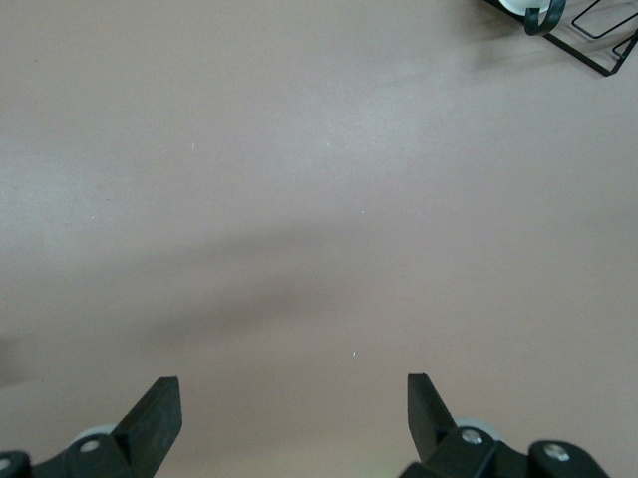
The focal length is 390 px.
Quick one: depth of the spot at pixel (541,134) (centimeters)? Answer: 56
Quick one: depth of the spot at pixel (348,249) (centimeters)? Answer: 58
Quick one: depth of the spot at pixel (43,106) (centimeters)? Answer: 54
